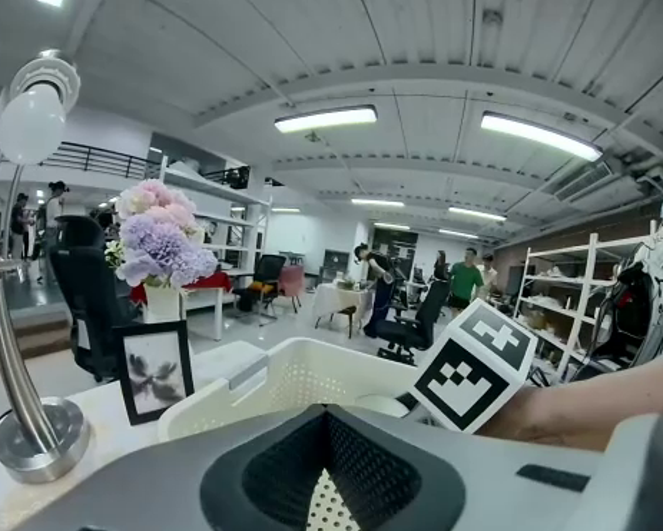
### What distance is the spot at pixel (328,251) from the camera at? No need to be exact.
5.1 m

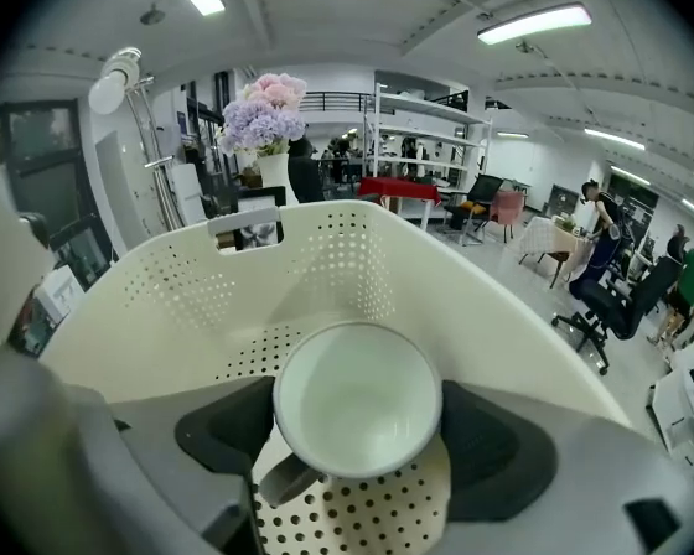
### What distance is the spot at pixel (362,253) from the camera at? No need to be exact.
0.2 m

